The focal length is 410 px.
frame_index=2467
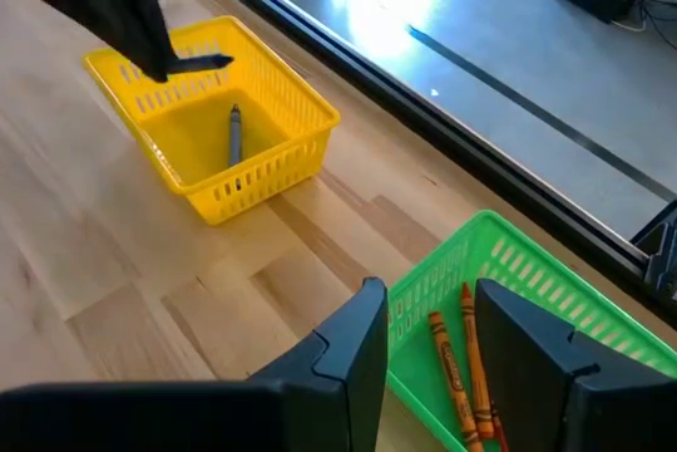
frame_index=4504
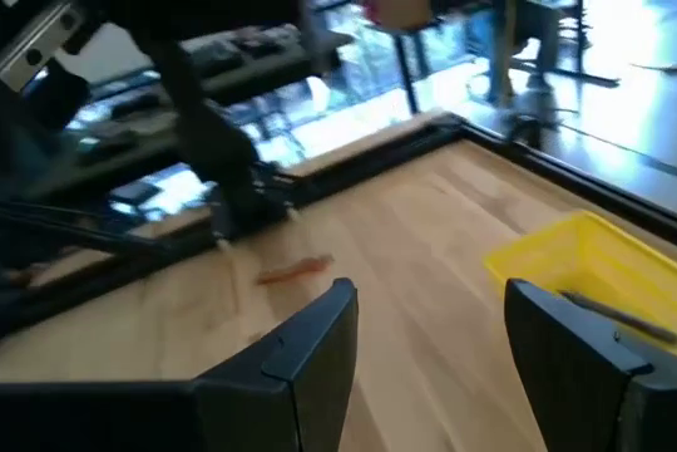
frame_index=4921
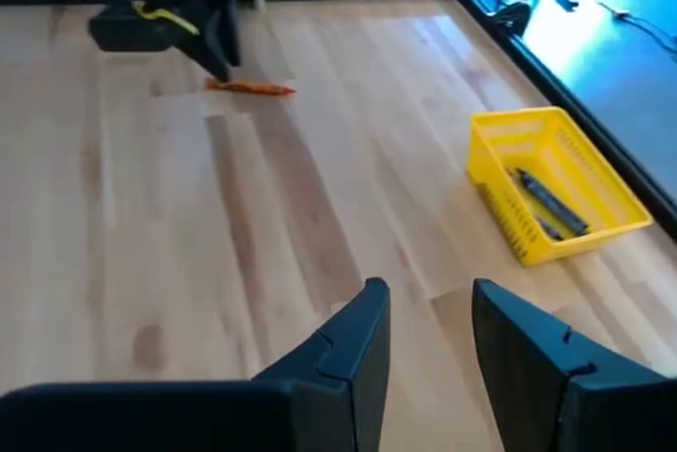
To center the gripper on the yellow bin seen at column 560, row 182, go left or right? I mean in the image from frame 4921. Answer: Easy: right.
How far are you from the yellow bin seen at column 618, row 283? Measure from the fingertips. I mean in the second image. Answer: About 302 millimetres.
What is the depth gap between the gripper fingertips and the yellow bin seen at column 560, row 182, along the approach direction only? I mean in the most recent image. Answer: 315 millimetres.
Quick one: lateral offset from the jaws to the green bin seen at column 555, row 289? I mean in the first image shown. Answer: 78 millimetres to the right, approximately.
